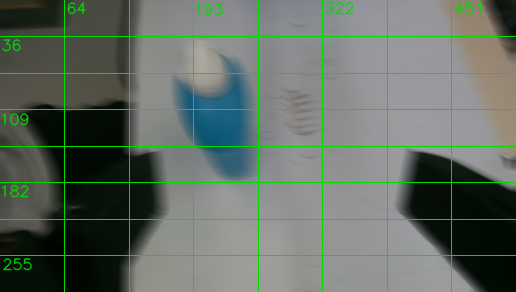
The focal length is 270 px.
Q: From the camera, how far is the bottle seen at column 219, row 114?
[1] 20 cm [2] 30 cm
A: 1
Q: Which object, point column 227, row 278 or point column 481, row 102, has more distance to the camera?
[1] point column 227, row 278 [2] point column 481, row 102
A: 2
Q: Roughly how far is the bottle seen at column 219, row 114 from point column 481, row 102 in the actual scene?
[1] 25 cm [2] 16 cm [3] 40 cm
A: 3
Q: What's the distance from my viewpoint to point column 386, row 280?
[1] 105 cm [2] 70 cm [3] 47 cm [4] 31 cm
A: 4
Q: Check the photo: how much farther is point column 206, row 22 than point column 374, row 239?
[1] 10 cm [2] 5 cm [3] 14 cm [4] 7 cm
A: 1
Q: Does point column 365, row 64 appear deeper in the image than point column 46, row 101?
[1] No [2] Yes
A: 1
